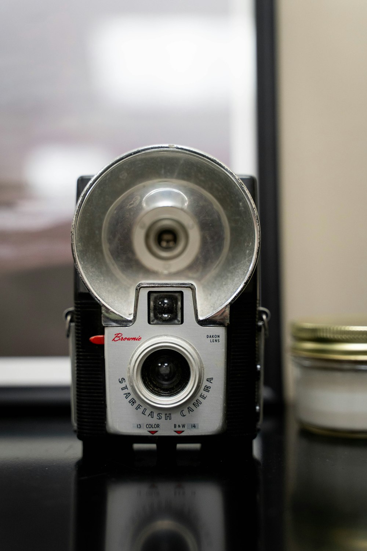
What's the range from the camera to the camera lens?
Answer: Approximately 329mm.
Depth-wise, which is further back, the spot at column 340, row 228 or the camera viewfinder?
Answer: The spot at column 340, row 228.
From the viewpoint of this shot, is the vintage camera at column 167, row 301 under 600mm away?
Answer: Yes.
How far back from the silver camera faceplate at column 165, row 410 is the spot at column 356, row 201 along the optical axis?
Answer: Approximately 117mm.
